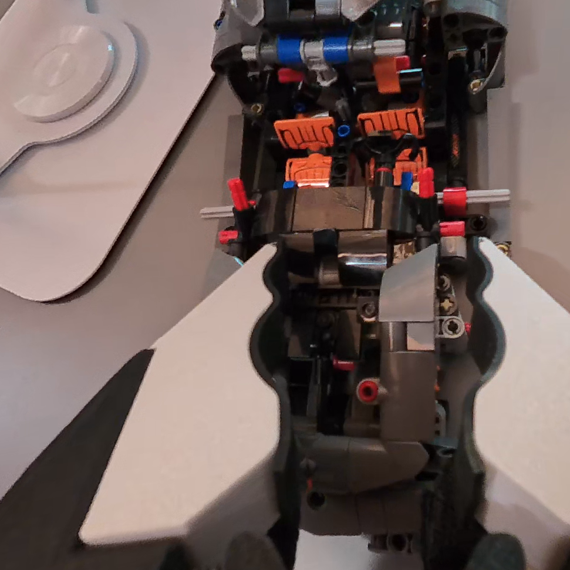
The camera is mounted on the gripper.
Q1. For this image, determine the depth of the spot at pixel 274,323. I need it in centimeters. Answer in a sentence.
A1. The camera sees the spot at pixel 274,323 at a depth of 10.4 centimeters.

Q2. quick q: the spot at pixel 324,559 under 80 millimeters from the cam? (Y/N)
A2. N

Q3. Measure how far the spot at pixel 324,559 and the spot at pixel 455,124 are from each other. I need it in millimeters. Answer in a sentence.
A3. The distance of the spot at pixel 324,559 from the spot at pixel 455,124 is about 166 millimeters.

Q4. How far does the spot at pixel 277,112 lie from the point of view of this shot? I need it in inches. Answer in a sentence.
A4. Seen from the camera, the spot at pixel 277,112 lies at a depth of 7.1 inches.

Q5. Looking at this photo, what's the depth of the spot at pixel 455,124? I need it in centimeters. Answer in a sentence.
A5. In this image, the depth of the spot at pixel 455,124 is roughly 17.7 centimeters.

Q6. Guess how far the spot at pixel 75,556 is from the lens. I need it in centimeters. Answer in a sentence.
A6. The estimated depth of the spot at pixel 75,556 from the camera is 6.5 centimeters.

